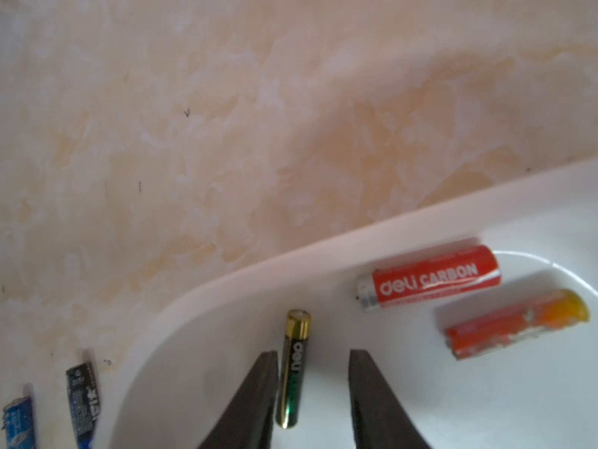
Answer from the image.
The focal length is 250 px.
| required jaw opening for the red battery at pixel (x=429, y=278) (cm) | 1.4 |
